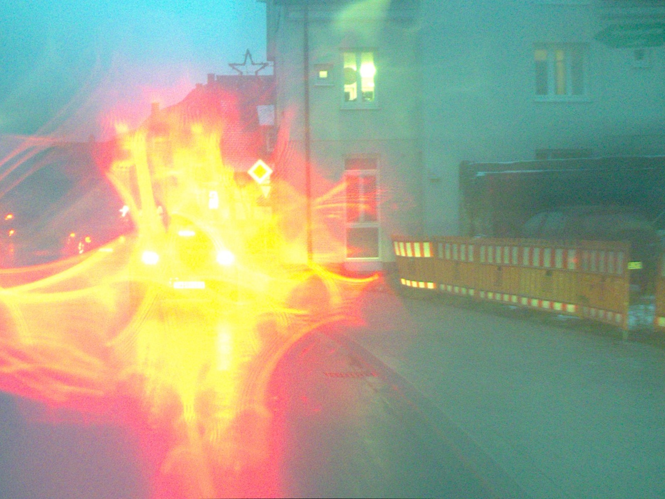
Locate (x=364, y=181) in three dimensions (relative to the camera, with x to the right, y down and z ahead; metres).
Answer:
(0.79, -1.67, 35.39)

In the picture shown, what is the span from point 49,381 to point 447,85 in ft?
73.4

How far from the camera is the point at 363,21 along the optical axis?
115 feet

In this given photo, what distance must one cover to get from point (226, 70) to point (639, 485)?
37818 mm

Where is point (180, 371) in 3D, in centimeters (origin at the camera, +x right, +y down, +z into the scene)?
(-244, 194, 2285)

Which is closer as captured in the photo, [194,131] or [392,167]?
[392,167]

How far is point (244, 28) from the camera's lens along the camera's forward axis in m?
44.4

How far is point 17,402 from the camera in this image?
450 inches

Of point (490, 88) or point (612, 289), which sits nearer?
point (612, 289)

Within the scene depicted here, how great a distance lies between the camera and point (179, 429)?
33.3ft

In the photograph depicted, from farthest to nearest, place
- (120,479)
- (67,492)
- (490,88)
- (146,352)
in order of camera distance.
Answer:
(490,88), (146,352), (120,479), (67,492)

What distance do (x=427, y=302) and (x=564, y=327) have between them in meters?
6.46

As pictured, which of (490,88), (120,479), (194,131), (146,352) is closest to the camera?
(120,479)

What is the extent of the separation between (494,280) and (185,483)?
14.6 m

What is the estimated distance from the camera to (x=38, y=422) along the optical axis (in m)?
10.3

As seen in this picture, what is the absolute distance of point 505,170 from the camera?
2997 centimetres

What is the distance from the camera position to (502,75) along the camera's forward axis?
34.8 meters

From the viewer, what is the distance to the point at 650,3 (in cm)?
3528

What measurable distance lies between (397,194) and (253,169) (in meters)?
10.6

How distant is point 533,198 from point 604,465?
21717 mm

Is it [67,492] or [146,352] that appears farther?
[146,352]

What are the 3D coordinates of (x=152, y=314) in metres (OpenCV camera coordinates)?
(-2.88, 1.03, 22.73)

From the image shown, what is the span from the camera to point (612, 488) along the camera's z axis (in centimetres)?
784
